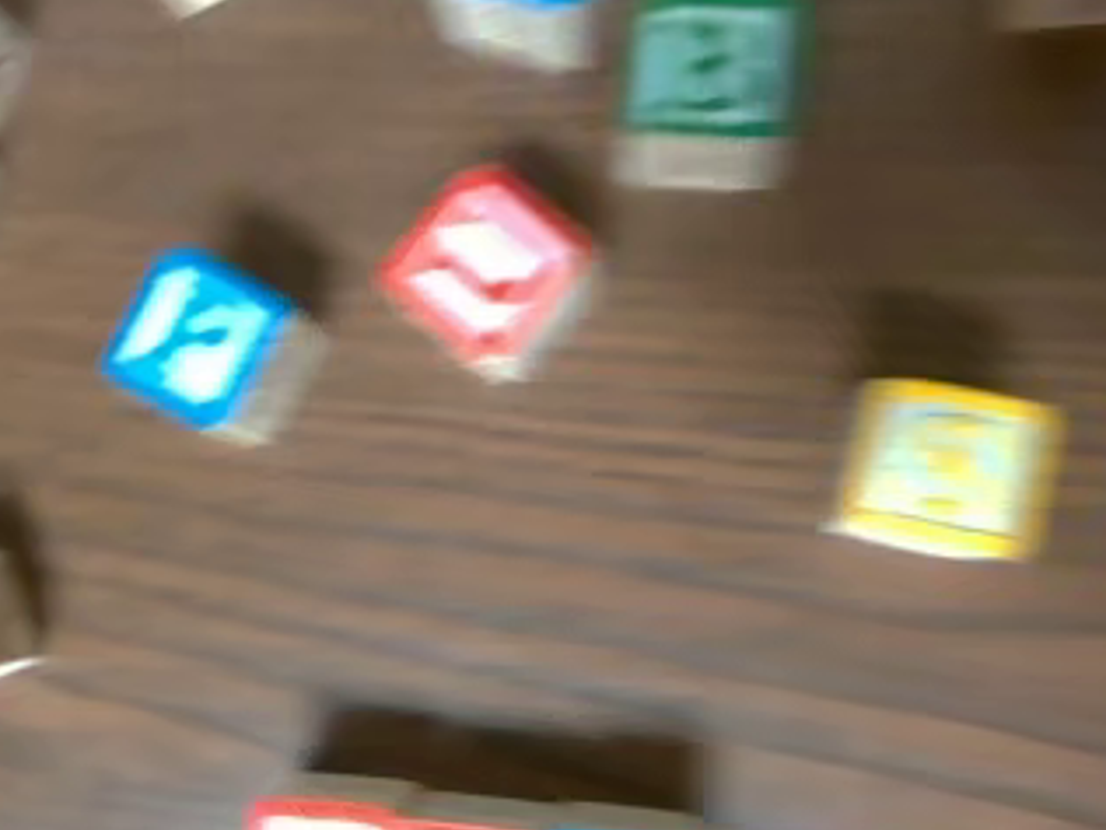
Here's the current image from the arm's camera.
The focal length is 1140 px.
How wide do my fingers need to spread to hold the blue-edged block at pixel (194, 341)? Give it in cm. 3.1 cm
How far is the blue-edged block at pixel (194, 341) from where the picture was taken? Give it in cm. 23.7 cm
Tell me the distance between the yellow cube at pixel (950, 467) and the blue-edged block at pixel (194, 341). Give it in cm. 15.3 cm
